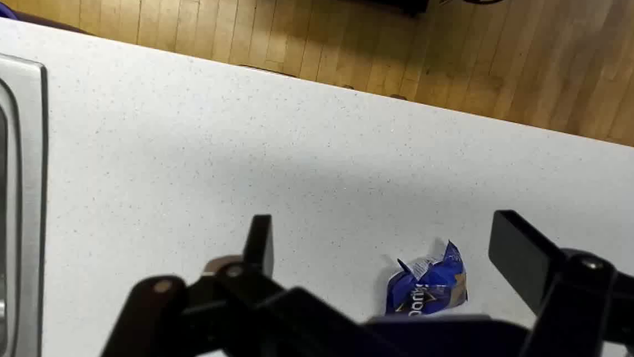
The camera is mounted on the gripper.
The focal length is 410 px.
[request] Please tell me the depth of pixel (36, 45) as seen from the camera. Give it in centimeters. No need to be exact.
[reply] 48 cm
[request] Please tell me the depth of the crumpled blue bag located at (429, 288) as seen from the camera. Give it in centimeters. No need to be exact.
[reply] 54 cm
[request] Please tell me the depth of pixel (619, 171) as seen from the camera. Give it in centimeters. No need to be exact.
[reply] 61 cm
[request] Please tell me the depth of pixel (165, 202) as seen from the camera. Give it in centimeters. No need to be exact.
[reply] 54 cm
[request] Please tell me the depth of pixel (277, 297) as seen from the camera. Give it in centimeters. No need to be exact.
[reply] 9 cm
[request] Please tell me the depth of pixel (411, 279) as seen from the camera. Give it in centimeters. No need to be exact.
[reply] 54 cm
